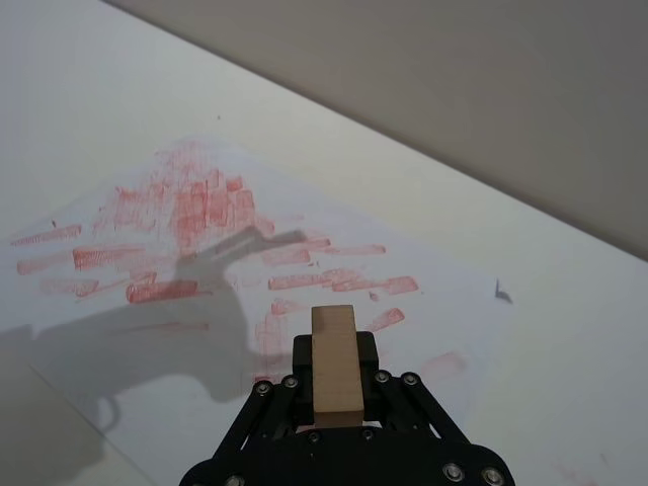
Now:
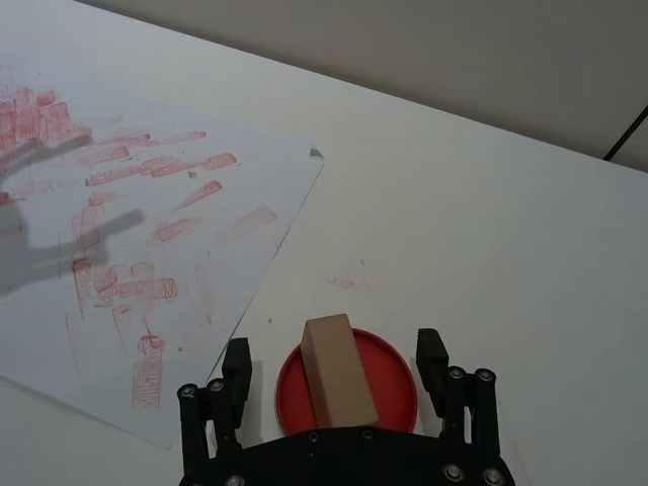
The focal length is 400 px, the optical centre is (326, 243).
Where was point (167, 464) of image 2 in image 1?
out of view
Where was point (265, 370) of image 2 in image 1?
out of view
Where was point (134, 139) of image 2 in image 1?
[314, 242]
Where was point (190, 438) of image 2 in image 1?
on the gripper
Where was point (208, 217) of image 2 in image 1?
[391, 351]
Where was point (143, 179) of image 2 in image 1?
[324, 292]
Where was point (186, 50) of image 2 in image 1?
[362, 150]
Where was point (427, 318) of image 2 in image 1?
out of view
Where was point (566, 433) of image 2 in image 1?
out of view
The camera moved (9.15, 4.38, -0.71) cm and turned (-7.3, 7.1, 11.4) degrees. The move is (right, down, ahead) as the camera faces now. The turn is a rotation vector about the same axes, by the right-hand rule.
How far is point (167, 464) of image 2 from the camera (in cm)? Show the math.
Same point in image 1: out of view, so can't triangulate
Depth by eye ~ 17.4 cm
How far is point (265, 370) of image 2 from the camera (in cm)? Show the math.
Same point in image 1: out of view, so can't triangulate
Depth by eye ~ 19.9 cm
